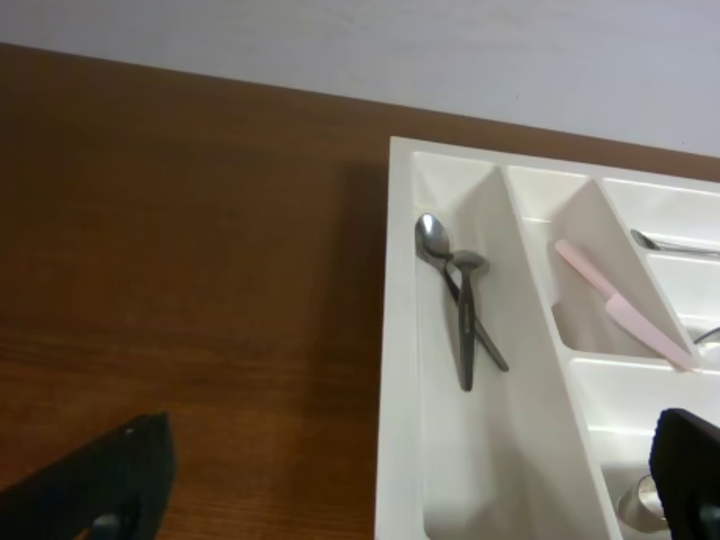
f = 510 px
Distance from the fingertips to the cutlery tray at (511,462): 194 millimetres.
